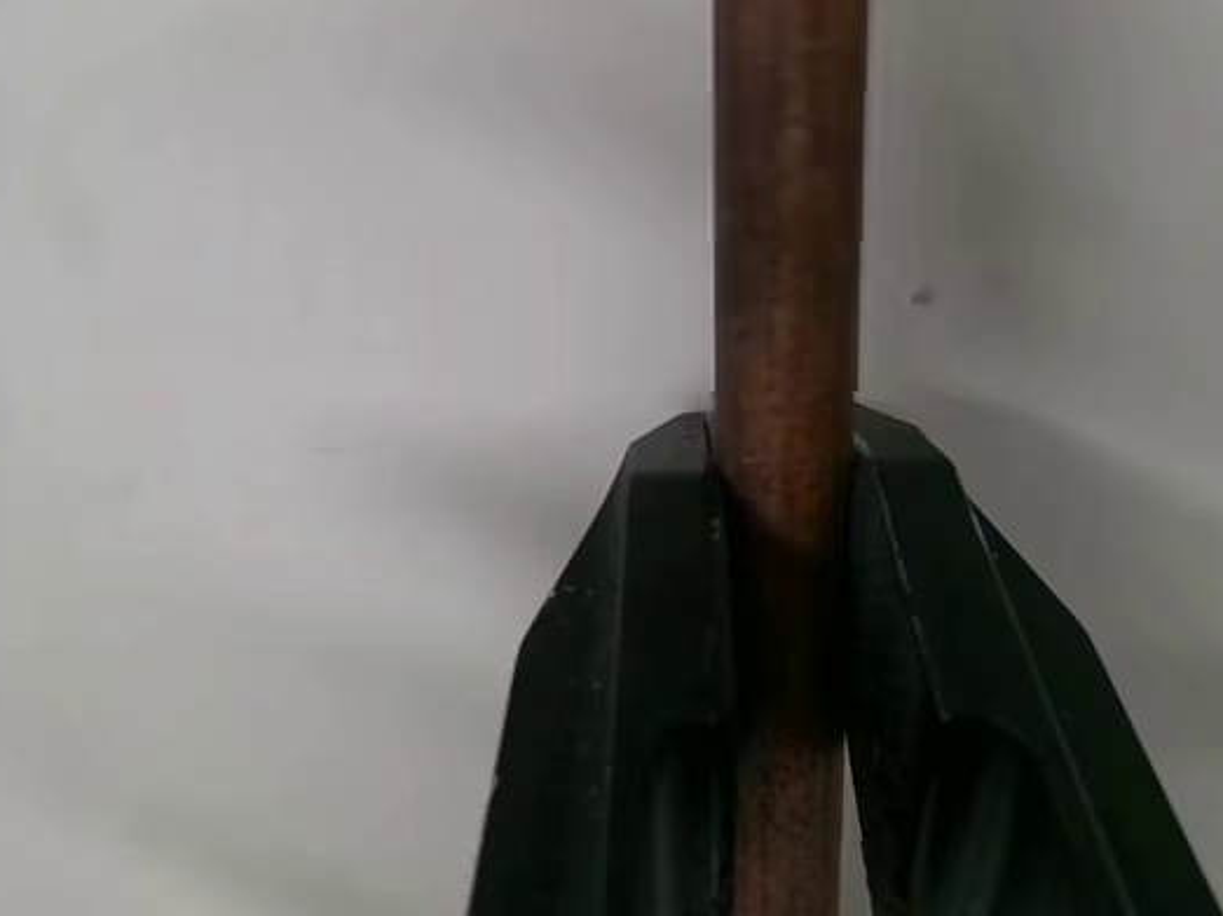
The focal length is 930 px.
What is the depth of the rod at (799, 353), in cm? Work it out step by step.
Actual size ~ 1.1 cm
Opposite edges: (715, 353), (856, 353)
Size in pixels = 856 - 715 = 141 px
Depth = focal length * actual size / size in pixels = 930 * 1.1 / 141 = 7.3 cm
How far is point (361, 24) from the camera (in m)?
0.106
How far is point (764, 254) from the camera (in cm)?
7.3
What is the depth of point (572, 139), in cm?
10.4
